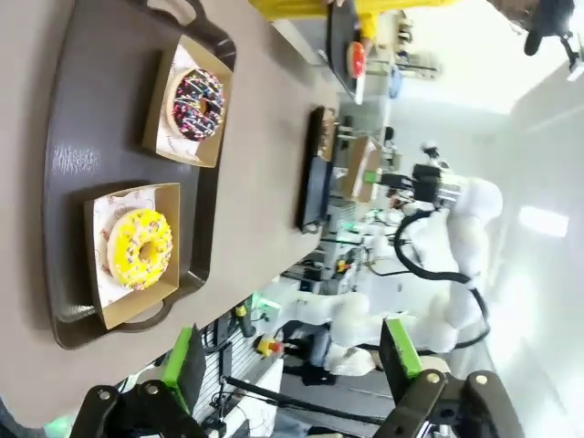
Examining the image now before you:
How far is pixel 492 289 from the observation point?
3.660 metres

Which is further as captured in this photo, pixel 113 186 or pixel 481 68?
pixel 481 68

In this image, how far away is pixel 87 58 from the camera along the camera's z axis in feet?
0.839

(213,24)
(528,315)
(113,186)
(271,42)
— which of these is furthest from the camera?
(528,315)

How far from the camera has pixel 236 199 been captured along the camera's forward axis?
0.613m

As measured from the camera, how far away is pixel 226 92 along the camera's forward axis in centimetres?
44.9

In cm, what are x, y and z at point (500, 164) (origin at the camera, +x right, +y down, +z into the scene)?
(290.8, -80.9, 388.4)

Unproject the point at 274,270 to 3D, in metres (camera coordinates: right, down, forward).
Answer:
(-0.043, 0.126, 0.871)

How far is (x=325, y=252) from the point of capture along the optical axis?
258.9 centimetres

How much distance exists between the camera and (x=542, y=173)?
8.950ft

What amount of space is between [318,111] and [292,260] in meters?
0.451

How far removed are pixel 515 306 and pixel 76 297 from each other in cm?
386.0

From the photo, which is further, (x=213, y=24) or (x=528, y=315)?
(x=528, y=315)

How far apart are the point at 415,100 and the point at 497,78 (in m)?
1.266

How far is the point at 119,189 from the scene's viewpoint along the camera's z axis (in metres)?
0.342

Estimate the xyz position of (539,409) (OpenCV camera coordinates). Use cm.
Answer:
(207.2, 154.7, 184.5)

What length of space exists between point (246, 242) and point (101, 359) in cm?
39.5

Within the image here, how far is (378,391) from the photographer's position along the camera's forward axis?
3.875 metres

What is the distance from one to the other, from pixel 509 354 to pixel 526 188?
186.5cm

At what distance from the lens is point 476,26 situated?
11.592 feet

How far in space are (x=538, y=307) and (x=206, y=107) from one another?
3347 mm

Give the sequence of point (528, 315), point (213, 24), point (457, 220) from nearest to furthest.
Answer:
1. point (213, 24)
2. point (457, 220)
3. point (528, 315)
